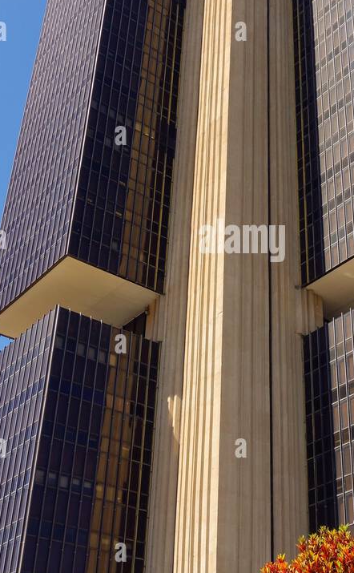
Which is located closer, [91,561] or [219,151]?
[91,561]

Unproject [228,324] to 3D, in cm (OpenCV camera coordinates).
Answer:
(345, 256, 5956)

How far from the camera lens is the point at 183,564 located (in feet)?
178

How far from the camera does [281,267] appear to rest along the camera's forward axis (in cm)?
6753

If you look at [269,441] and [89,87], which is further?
[89,87]

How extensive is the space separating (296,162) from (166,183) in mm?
11142

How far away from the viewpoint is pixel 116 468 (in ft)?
203

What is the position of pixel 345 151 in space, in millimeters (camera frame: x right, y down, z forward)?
(13408, -10722, 70364)

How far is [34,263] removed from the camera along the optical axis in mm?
71806

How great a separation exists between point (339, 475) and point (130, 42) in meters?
42.9

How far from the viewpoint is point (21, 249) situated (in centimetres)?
7542

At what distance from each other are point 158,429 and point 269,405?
8.63 meters

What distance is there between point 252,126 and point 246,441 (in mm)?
26659

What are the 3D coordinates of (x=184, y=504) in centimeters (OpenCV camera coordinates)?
(50, 1373, 5665)

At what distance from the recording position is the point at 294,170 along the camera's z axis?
73.7m

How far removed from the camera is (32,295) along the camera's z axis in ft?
238

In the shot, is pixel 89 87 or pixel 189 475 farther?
pixel 89 87

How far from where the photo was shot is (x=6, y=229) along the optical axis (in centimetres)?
8070

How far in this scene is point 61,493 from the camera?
193 feet

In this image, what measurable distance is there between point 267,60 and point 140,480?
122 feet

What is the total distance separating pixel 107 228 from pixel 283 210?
13900mm
